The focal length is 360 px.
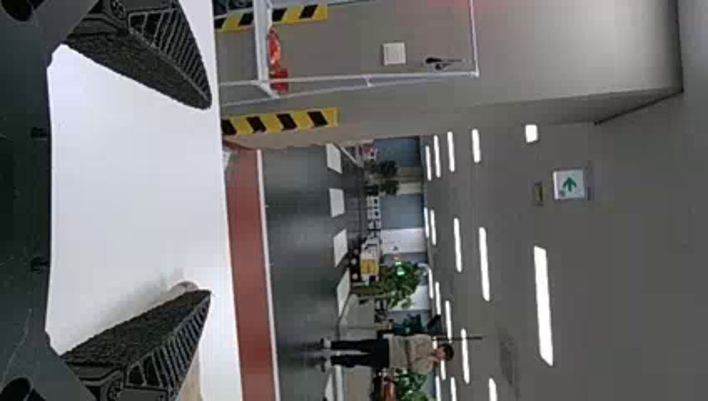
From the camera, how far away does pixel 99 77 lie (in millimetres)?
360

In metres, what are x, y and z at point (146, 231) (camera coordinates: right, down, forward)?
(-0.236, 0.037, 0.407)

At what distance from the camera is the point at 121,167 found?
378 millimetres

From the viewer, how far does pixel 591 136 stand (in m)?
2.81

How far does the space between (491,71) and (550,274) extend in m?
2.65

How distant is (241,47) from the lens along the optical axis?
2179 millimetres

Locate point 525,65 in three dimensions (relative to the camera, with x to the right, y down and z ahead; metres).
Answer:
(0.955, -0.744, 2.008)

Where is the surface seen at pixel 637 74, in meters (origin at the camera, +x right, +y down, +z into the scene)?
(1.541, -0.680, 1.950)

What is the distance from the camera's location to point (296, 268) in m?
4.13

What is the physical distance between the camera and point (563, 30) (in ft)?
6.52

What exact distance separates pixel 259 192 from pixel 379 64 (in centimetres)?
156.0

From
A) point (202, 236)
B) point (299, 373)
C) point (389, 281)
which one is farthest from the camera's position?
point (389, 281)

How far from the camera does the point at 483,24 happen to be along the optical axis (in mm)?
2028

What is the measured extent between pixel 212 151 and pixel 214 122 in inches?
2.00

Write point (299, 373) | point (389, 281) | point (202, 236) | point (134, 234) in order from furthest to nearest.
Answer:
point (389, 281) → point (299, 373) → point (202, 236) → point (134, 234)

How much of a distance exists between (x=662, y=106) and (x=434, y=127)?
1324mm

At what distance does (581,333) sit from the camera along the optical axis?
320.1cm

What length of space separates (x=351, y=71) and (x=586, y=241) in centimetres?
242.2

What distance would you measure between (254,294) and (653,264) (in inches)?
108.06

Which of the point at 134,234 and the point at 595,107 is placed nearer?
the point at 134,234

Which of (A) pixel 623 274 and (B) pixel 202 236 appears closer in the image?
(B) pixel 202 236

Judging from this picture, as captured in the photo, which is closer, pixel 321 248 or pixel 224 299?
pixel 224 299

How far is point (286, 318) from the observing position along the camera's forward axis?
11.836 feet
